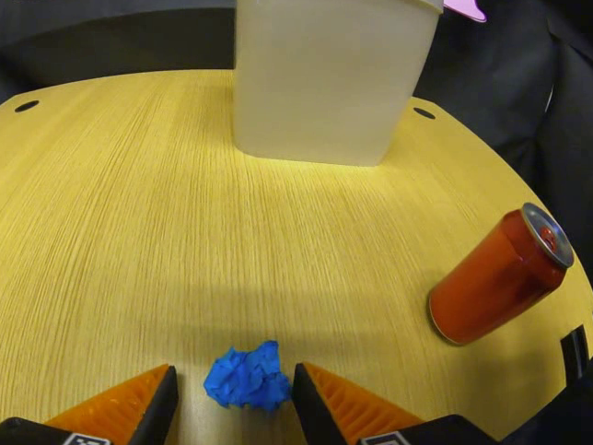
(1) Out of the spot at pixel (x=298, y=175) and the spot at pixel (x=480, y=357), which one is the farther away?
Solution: the spot at pixel (x=298, y=175)
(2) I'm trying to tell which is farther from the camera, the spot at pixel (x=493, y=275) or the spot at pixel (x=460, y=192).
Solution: the spot at pixel (x=460, y=192)
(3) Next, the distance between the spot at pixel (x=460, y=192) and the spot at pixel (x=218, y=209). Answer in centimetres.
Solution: 29.3 centimetres
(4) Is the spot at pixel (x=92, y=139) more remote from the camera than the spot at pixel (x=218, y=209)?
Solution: yes
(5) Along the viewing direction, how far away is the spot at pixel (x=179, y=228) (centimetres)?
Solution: 19.8 centimetres
